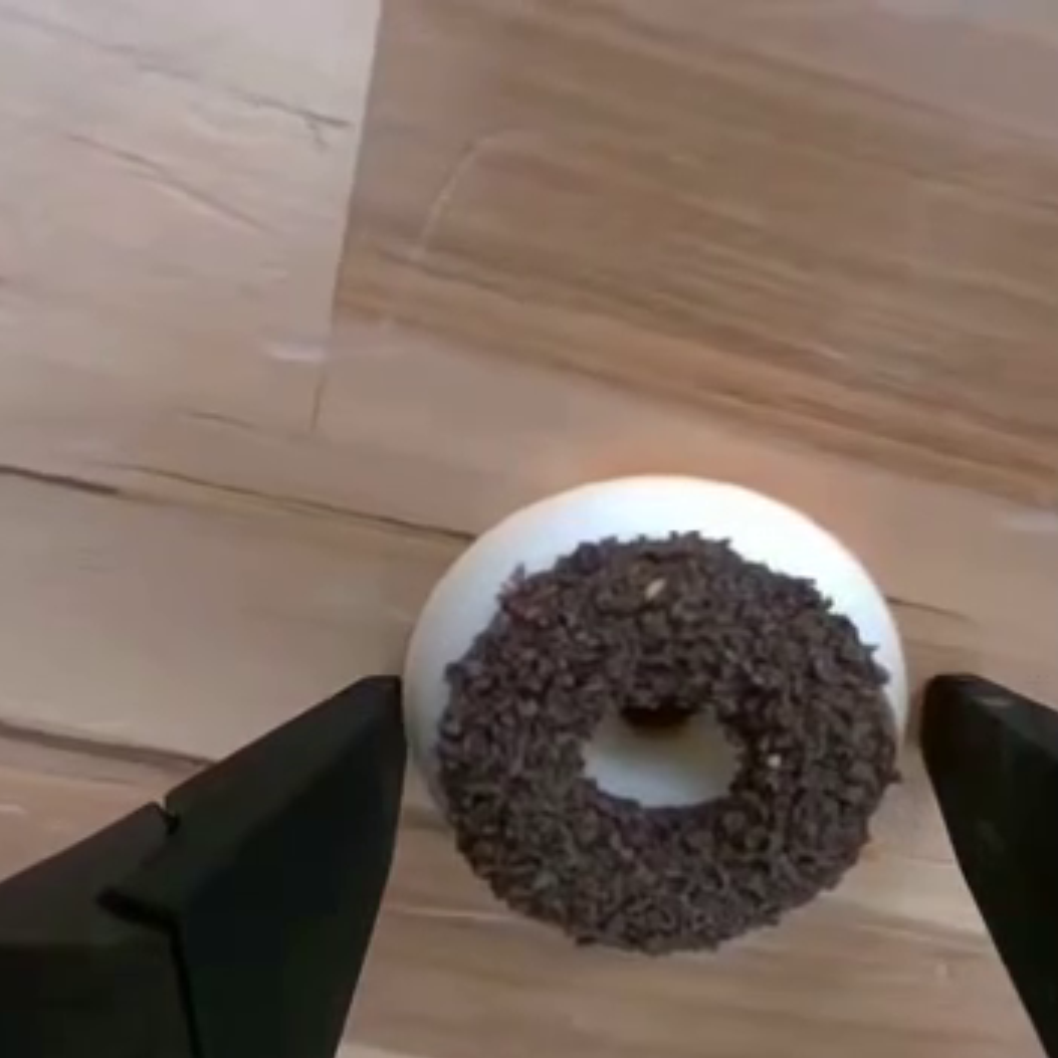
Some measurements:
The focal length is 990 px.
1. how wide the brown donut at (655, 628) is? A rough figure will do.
Somewhere near 4 centimeters.
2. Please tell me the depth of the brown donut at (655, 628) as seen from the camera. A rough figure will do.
9 centimeters or so.
